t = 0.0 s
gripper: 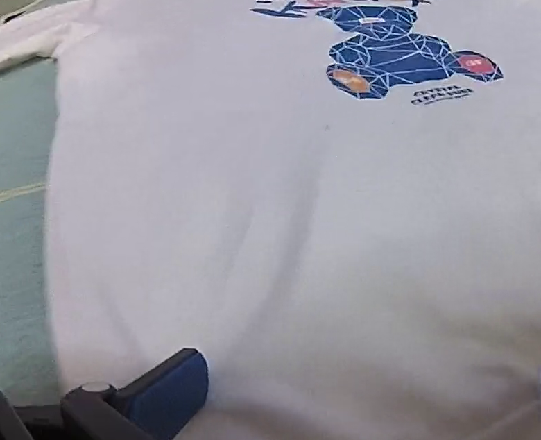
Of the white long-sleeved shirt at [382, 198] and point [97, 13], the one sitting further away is point [97, 13].
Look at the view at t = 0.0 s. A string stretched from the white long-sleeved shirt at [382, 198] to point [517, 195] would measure 5.9 cm.
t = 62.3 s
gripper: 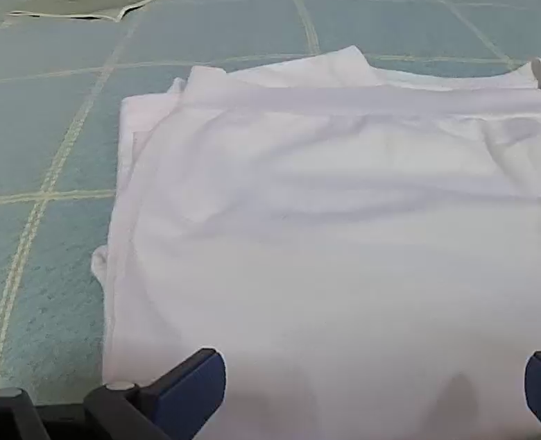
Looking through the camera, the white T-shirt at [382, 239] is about 22.0 cm away.
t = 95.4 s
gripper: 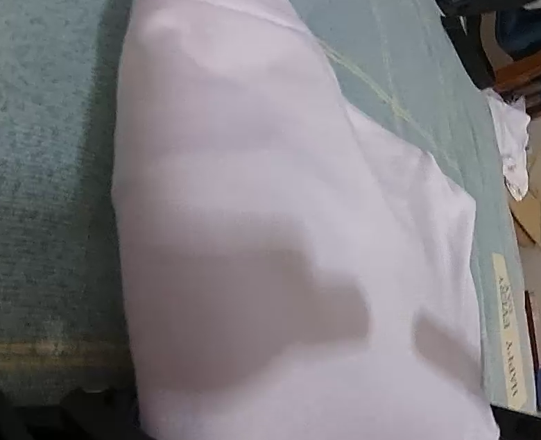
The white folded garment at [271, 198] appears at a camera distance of 13.8 cm.
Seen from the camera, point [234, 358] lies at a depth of 11.1 cm.
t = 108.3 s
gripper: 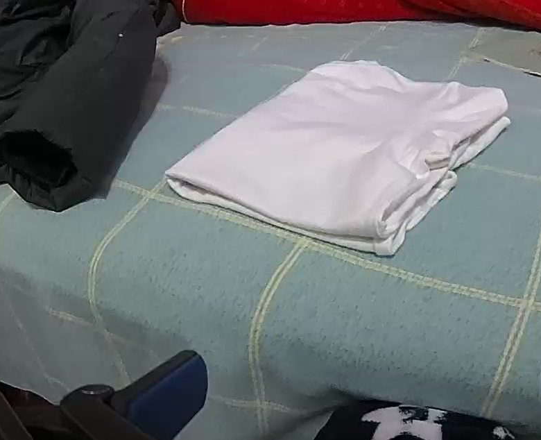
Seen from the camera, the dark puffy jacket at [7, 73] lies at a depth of 56.1 cm.
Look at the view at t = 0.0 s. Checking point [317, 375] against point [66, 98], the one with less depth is point [317, 375].
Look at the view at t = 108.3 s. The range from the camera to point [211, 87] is 62.3 cm.
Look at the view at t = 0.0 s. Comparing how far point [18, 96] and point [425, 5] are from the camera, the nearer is point [18, 96].
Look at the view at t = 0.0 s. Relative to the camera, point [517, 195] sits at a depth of 19.7 cm.
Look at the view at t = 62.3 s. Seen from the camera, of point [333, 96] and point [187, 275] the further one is point [333, 96].
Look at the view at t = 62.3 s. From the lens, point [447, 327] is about 19.1 cm away.
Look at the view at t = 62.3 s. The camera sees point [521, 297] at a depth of 20.1 cm.
